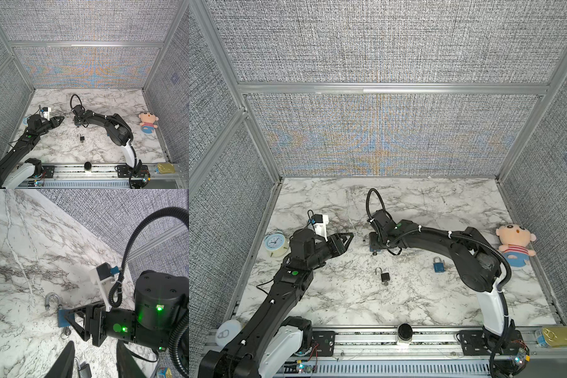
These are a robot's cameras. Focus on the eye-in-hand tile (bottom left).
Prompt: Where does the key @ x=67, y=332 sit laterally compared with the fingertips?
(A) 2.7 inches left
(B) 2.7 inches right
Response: A

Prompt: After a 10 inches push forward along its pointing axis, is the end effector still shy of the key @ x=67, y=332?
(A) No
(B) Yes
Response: A

